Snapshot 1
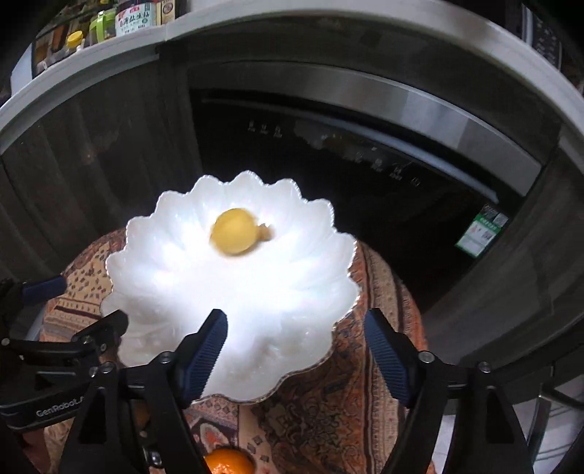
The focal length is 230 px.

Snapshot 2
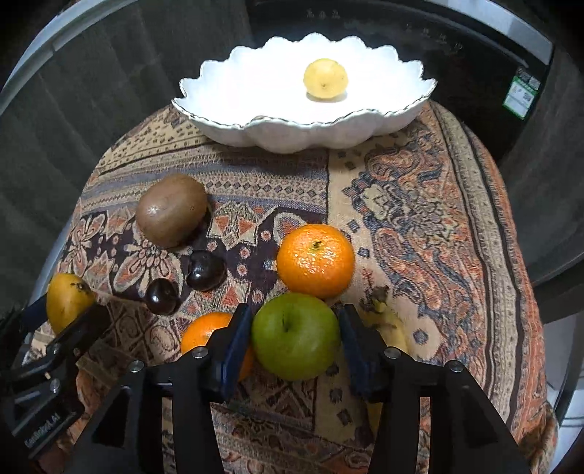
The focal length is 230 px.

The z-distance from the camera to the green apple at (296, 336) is 9 cm.
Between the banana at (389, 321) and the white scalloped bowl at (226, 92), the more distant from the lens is the white scalloped bowl.
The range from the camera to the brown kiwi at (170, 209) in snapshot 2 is 14 cm.
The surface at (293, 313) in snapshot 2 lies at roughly 10 cm from the camera.
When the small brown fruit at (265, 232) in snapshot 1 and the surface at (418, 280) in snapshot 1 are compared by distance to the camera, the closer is the small brown fruit at (265, 232) in snapshot 1.
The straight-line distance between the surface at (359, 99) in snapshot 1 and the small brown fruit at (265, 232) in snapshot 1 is 21 cm.
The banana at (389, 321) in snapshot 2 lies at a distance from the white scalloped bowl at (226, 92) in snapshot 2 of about 31 cm.
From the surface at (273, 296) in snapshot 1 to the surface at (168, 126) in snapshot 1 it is 44 cm.
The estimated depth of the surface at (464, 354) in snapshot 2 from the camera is 11 cm.
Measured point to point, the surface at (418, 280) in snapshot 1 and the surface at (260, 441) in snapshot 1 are 35 cm apart.
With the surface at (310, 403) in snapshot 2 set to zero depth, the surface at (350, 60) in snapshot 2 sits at 11 cm.
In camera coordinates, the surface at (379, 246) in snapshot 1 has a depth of 37 cm.
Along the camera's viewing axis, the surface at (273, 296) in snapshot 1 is 26 cm out.
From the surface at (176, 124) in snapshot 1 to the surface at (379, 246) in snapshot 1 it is 50 cm.
